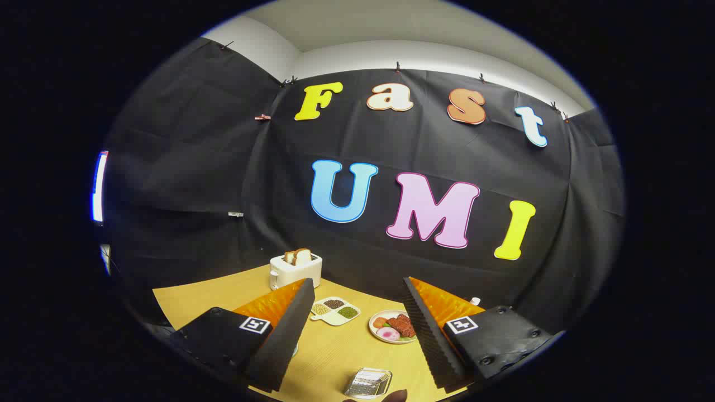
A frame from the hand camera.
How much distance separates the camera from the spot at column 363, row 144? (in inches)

Looks like 30 in.

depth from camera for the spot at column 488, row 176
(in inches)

The spot at column 488, row 176 sits about 23 in away.

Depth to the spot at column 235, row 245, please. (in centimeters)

Looks like 93 cm.

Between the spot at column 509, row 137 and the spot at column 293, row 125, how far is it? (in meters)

About 1.12 m.

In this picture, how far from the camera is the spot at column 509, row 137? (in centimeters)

I'd estimate 54 cm.

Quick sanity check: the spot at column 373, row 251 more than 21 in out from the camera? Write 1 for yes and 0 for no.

1

